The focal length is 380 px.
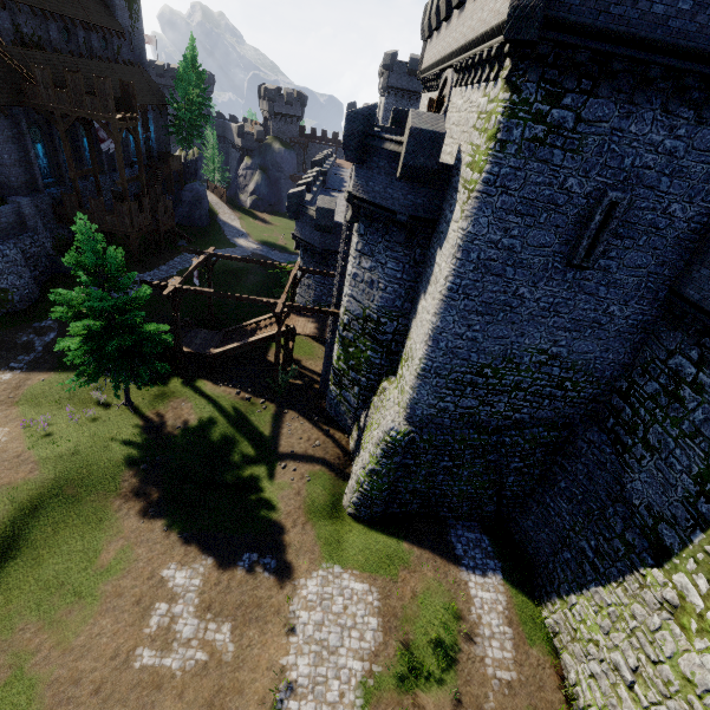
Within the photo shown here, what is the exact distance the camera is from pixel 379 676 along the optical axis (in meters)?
13.6

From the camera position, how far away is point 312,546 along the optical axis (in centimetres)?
1736

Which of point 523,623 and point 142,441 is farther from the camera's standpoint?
point 142,441

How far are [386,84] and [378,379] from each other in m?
48.0

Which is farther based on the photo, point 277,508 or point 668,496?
point 277,508

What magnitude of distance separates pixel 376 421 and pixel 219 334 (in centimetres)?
1439

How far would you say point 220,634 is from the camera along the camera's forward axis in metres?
14.3

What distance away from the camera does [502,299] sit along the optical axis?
13.9 metres

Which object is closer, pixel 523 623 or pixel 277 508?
pixel 523 623

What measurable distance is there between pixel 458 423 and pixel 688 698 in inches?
415

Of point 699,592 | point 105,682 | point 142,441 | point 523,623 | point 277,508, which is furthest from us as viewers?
point 142,441

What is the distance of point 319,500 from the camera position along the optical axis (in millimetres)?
19449

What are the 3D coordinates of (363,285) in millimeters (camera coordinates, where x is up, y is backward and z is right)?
(3566, -19455, 415)

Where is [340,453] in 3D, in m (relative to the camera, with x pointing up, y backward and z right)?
(-5.93, -22.72, -0.87)

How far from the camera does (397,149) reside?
1506cm

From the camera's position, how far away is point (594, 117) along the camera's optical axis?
10.8 m

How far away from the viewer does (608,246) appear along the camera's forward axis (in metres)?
12.7

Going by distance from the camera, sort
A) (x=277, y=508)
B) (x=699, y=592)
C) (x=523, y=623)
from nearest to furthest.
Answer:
(x=699, y=592) → (x=523, y=623) → (x=277, y=508)

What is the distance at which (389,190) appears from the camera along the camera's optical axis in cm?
1611

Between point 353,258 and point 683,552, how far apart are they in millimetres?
17054

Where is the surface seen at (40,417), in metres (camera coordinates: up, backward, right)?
(-3.44, -20.60, -17.26)

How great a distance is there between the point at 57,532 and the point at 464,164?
2271 cm

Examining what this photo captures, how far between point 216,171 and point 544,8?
65325 millimetres
